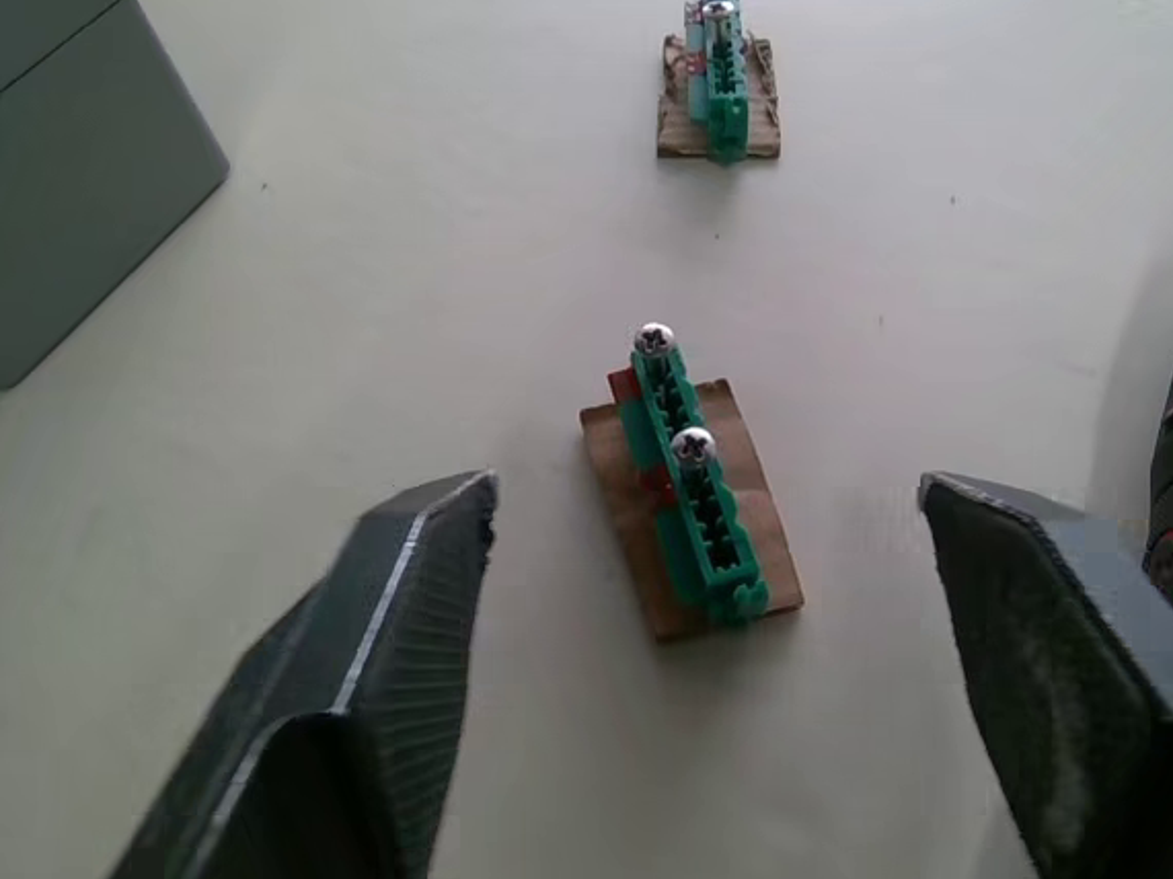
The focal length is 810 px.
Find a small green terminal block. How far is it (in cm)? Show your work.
Pixel: (709, 555)
Edges: (636, 335), (733, 625)
Span in pixels = √((733 - 636)² + (625 - 335)²) = 306 px
Actual span ≈ 4.7 cm
Distance from the camera = focal length · actual span / span in pixels = 810 · 4.7 / 306 = 12.4 cm
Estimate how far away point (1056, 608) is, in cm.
6.9
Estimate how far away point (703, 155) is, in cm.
17.1
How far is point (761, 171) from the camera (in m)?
0.168
